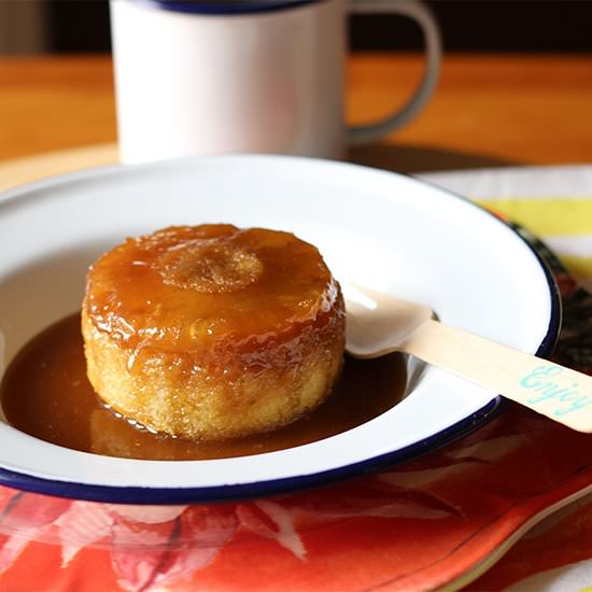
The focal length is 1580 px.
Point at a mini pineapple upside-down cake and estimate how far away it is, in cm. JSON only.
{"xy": [213, 329], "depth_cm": 44.5}
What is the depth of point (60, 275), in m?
0.517
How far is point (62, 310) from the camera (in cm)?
51.4
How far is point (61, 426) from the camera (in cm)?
46.2
